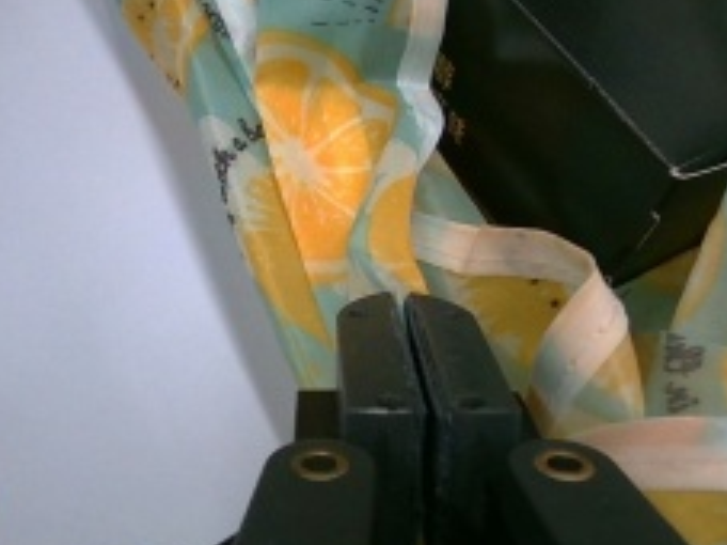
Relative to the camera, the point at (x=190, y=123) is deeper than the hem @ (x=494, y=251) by 56 millimeters.
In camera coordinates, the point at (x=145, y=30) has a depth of 181 millimeters.
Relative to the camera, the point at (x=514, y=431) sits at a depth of 77 millimeters.
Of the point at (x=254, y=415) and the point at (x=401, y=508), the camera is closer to the point at (x=401, y=508).
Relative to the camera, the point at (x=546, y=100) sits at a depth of 136 millimeters.
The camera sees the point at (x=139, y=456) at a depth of 138 millimeters.
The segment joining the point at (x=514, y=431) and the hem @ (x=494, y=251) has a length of 53 millimeters.
